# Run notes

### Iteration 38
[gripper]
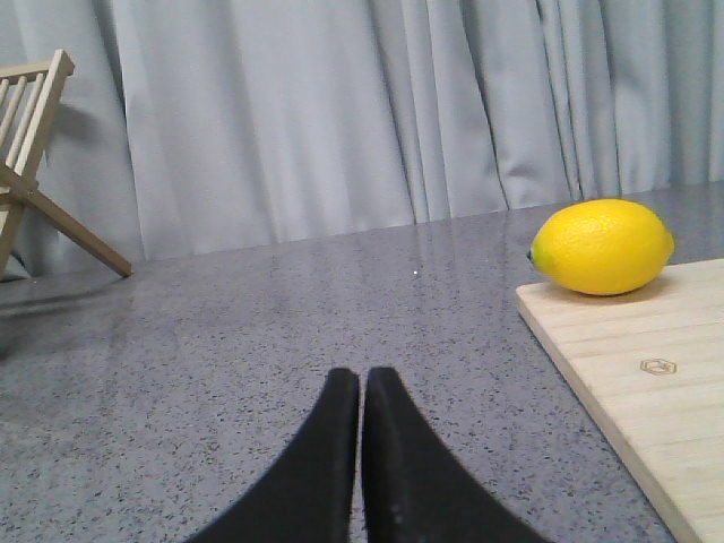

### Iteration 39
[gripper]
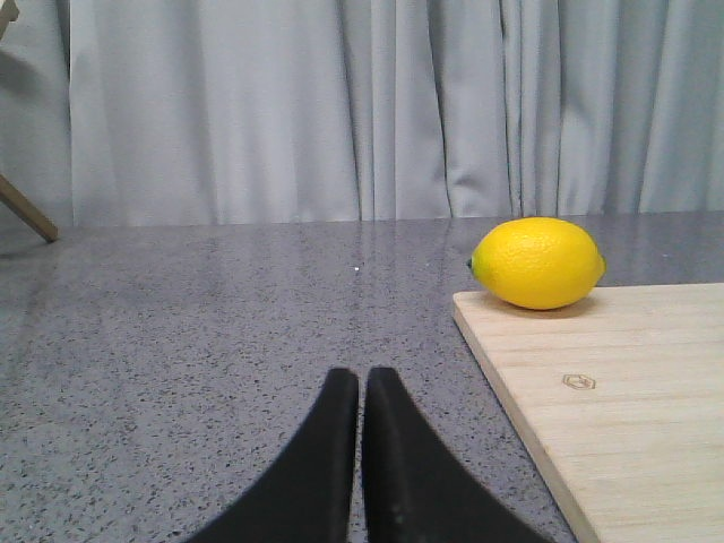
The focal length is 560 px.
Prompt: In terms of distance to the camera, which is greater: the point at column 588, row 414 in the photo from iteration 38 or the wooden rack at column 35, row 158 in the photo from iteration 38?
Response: The wooden rack at column 35, row 158 in the photo from iteration 38

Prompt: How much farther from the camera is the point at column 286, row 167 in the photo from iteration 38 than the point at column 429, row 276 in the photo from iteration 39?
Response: 20.4 centimetres

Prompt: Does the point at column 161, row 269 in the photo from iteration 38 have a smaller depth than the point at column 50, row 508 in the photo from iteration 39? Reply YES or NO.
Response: NO

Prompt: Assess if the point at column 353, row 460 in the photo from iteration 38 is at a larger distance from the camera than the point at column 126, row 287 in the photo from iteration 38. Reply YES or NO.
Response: NO

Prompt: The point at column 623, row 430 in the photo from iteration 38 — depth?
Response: 24.5 centimetres

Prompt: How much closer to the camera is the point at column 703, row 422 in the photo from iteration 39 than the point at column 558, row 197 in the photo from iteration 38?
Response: 46.1 centimetres

